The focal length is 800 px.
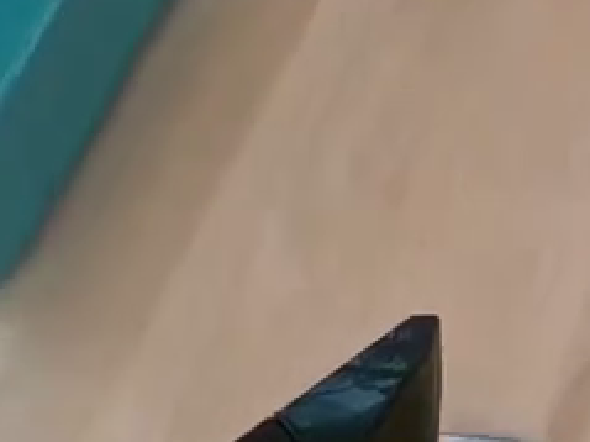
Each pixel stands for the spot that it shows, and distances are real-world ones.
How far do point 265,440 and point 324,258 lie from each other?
0.623 feet

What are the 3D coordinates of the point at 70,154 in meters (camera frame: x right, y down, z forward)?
(-0.078, -0.024, 0.314)

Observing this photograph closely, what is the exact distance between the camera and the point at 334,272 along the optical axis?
0.851 ft

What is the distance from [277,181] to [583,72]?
10.9 cm

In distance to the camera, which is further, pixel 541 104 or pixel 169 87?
pixel 169 87

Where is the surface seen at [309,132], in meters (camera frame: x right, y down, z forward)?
(0.006, -0.031, 0.282)

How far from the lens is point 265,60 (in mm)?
302

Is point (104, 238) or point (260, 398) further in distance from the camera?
point (104, 238)

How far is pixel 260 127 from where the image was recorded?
293 mm

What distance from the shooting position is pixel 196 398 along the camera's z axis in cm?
26.6

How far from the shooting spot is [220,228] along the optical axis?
28.5cm

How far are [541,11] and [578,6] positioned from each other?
0.013 metres

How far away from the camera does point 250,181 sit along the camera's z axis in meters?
0.286

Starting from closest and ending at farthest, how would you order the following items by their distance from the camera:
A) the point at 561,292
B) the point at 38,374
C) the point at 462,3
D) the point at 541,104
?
the point at 561,292 → the point at 541,104 → the point at 462,3 → the point at 38,374

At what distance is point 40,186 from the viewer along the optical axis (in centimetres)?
30.9

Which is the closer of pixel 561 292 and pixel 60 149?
pixel 561 292

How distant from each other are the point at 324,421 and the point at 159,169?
0.781 feet

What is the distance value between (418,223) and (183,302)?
0.274 ft

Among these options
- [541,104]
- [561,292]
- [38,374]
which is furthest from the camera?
[38,374]

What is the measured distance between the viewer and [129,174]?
0.311 meters

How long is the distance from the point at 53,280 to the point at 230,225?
0.227 ft

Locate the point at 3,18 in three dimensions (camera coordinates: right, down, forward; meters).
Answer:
(-0.116, -0.084, 0.368)

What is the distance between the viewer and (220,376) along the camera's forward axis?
0.265 m
